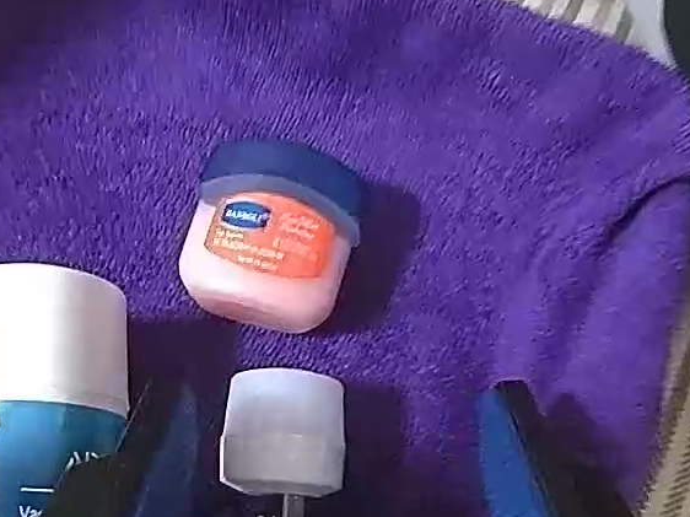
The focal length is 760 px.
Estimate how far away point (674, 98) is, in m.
0.145
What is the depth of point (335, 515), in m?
0.142
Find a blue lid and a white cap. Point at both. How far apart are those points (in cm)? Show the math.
Blue lid: pixel (284, 161), depth ≈ 15.7 cm
White cap: pixel (38, 333), depth ≈ 12.4 cm
Offset in the image plane ≈ 5.2 cm
Depth offset = 15.7 − 12.4 = 3.3 cm
Distance = √(offset in the image plane² + depth offset²) = √(5.2² + 3.3²) = 6.2 cm
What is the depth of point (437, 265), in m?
0.165
